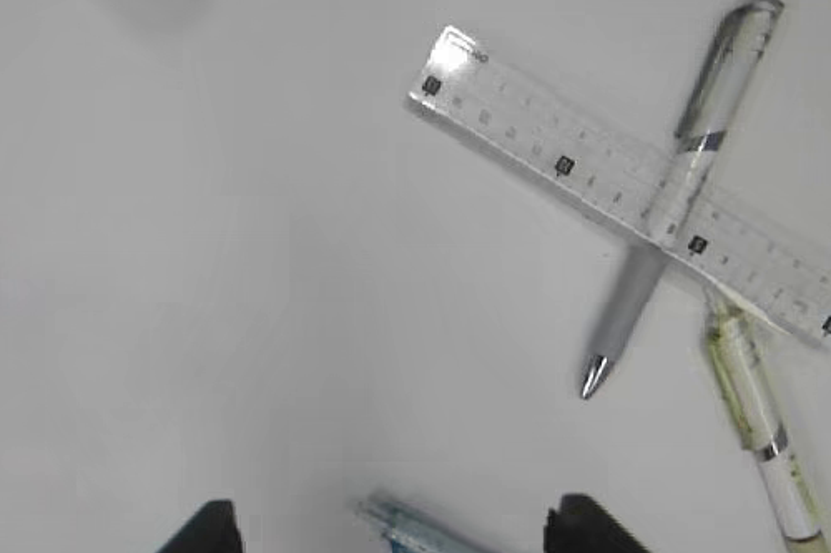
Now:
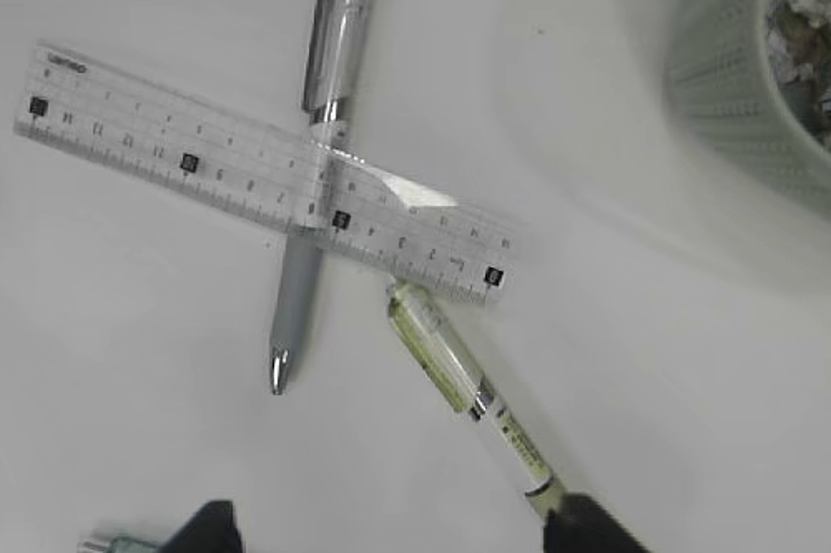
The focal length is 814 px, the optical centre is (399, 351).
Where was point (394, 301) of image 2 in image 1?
[717, 331]
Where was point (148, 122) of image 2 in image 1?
[534, 119]
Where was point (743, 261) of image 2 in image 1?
out of view
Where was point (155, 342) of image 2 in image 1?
[478, 327]
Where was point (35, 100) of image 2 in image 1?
[431, 79]
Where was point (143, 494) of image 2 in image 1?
[429, 470]
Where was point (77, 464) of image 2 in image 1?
[374, 429]
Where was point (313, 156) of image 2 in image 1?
[684, 181]
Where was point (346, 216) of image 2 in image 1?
[703, 242]
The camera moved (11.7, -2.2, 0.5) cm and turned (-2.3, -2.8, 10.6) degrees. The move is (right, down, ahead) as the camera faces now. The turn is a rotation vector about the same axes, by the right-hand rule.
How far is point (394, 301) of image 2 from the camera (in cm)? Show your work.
In image 1: (717, 331)
Lens distortion: small
With the camera's turn undone = (717, 331) rotated by (2.3, 2.8, -10.6) degrees = (752, 234)
Shift in x = 752 − 394 = 358 px
Pixels from centre = 752 − 399 = 353 px
Depth = (focal length × move right − pixels from centre × move ahead) ÷ shift = (814 × 11.7 − 353 × 0.5) ÷ 358 = (9523.8 − 176.5) ÷ 358 = 9347.3 ÷ 358 = 26.1 cm
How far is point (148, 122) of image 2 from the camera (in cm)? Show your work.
In image 1: (534, 119)
Lens distortion: small
With the camera's turn undone = (534, 119) rotated by (2.3, 2.8, -10.6) degrees = (528, 56)
Shift in x = 528 − 148 = 380 px
Pixels from centre = 528 − 399 = 129 px
Depth = (focal length × move right − pixels from centre × move ahead) ÷ shift = (814 × 11.7 − 129 × 0.5) ÷ 380 = (9523.8 − 64.5) ÷ 380 = 9459.3 ÷ 380 = 24.9 cm
